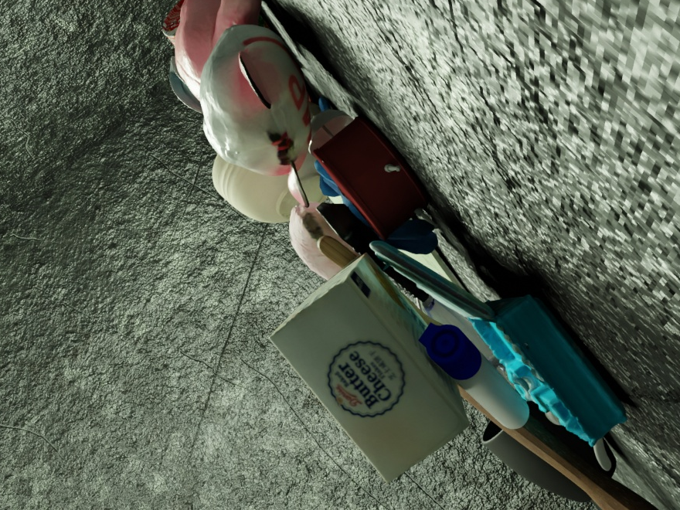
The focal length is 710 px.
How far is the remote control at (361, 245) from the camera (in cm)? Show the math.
Opposite edges: (323, 203), (426, 300)
Physical size across the line of sight ~ 12.6 cm
Size in pixels = sqrt((426 - 323)**2 + (300 - 203)**2) = 141 px
Distance from the camera = focal length * physical size / size in pixels = 710 * 12.6 / 141 = 63.4 cm
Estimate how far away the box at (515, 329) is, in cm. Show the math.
Opposite edges: (380, 240), (593, 444)
Physical size across the line of sight ~ 21.9 cm
Size in pixels = sqrt((593 - 380)**2 + (444 - 240)**2) = 295 px
Distance from the camera = focal length * physical size / size in pixels = 710 * 21.9 / 295 = 52.7 cm
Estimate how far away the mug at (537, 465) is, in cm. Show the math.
Opposite edges: (483, 445), (588, 495)
Physical size across the line of sight ~ 10.5 cm
Size in pixels = sqrt((588 - 483)**2 + (495 - 445)**2) = 116 px
Distance from the camera = focal length * physical size / size in pixels = 710 * 10.5 / 116 = 64.3 cm
